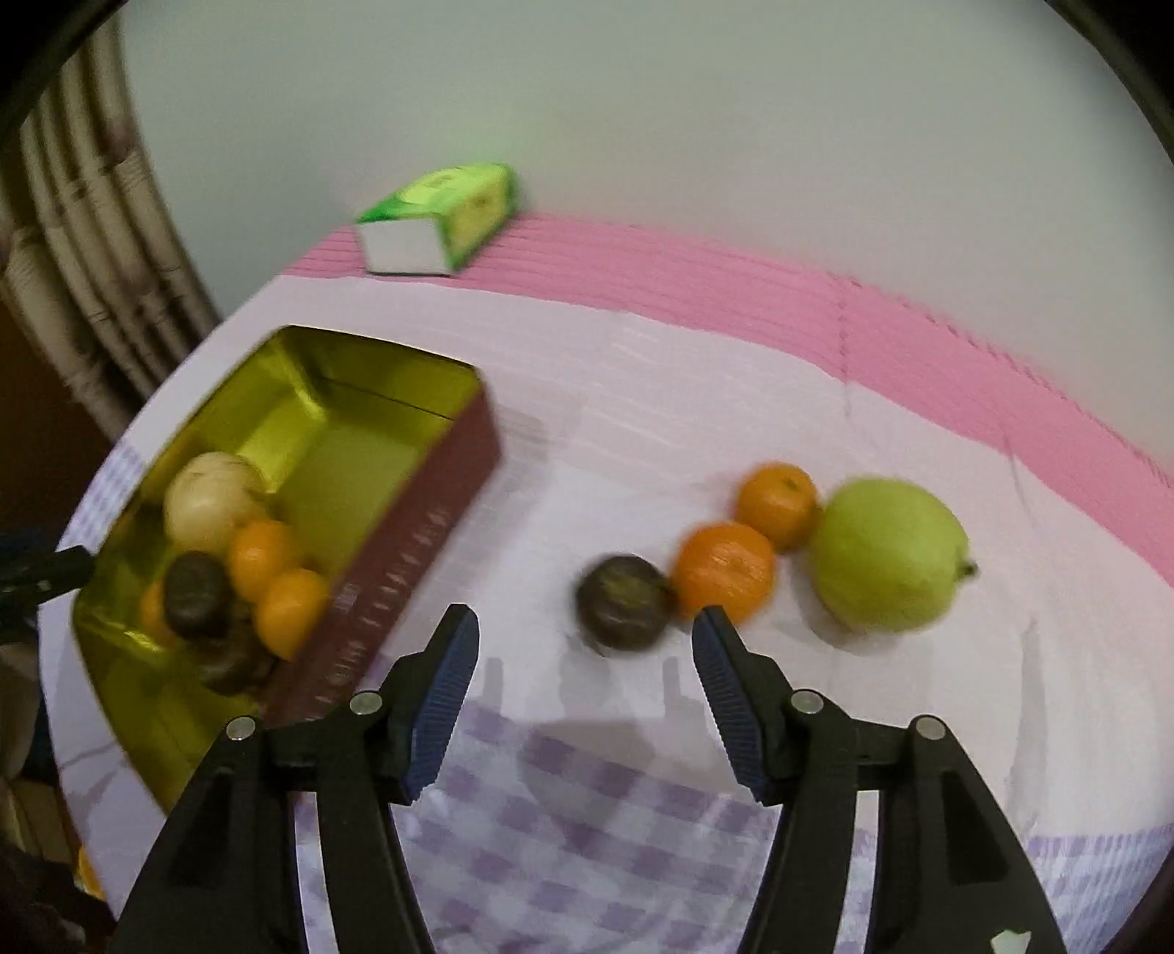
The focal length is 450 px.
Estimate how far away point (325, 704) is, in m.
0.136
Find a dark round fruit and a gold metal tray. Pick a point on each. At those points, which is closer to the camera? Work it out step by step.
Dark round fruit: pixel (624, 602), depth ≈ 15.3 cm
Gold metal tray: pixel (367, 470), depth ≈ 21.6 cm
Compare the depths: 15.3 < 21.6
Answer: dark round fruit
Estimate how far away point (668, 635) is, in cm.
16.7
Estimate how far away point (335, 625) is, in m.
0.133
